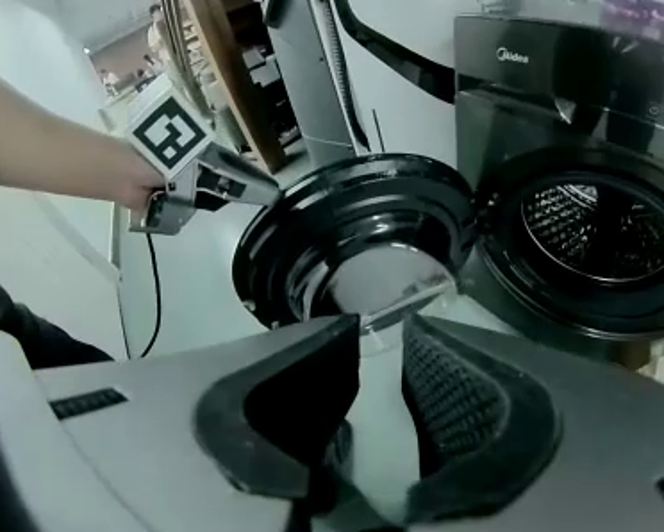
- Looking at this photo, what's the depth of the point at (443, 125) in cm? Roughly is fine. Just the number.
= 59
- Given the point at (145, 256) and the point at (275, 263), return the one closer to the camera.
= point at (275, 263)
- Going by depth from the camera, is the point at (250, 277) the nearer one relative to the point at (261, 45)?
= yes
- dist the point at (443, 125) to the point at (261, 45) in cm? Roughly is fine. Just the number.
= 151
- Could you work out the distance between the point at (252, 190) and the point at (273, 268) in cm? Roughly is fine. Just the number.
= 14
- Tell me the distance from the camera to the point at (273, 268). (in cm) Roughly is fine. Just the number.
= 42
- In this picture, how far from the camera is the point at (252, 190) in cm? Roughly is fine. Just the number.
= 32
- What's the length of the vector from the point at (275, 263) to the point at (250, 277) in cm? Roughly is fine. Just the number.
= 5
